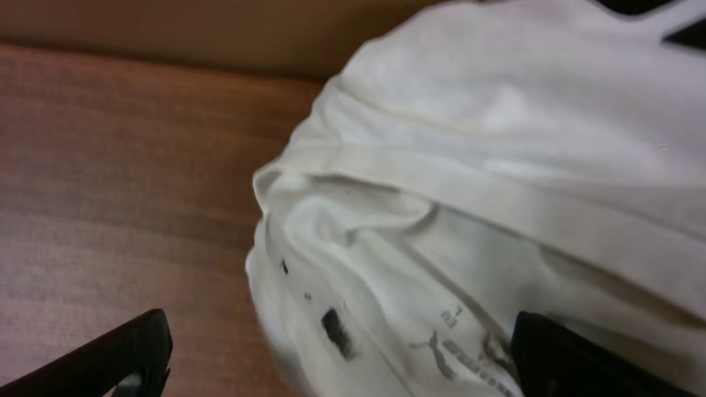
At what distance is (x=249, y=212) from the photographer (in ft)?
0.613

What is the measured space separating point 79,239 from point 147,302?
47 millimetres

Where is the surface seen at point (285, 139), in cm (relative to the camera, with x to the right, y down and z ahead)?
(-3.6, -3.2, 20.1)

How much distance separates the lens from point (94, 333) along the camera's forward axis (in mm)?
163

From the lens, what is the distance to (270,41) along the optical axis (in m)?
0.188

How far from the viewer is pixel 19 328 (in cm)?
16.1

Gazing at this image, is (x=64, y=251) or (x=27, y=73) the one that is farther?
(x=27, y=73)

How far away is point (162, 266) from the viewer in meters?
0.175

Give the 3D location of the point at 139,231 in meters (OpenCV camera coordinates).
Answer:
(-0.106, 0.017, 0.179)

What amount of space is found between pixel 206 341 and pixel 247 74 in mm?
147

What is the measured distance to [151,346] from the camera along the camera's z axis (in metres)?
0.085

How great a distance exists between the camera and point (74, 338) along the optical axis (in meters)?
0.162

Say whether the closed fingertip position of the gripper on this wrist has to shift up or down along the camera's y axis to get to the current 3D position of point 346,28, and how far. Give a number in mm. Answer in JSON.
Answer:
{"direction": "up", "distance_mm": 119}

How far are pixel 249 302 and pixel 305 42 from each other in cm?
13.6

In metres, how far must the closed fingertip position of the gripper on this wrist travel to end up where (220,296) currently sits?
0.101

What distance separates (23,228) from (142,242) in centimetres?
5.8

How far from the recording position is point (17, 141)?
187mm

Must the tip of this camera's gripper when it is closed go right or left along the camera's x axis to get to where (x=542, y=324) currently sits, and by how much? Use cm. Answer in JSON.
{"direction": "right", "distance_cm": 4.5}

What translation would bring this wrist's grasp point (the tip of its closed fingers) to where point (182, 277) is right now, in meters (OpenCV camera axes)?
(-0.082, 0.004, 0.079)

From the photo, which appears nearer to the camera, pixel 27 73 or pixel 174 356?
pixel 174 356

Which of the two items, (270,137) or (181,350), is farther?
(270,137)

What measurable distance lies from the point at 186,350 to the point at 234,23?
0.159m

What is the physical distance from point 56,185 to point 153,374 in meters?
0.149

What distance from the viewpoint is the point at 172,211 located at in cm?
18.3

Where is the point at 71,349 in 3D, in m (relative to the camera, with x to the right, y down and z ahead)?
(-0.126, 0.069, 0.161)
